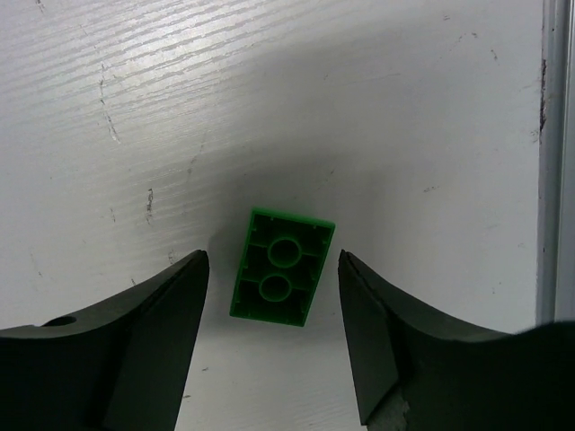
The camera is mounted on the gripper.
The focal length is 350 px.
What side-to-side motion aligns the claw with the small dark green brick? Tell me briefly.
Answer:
Close to 0.6cm to the right.
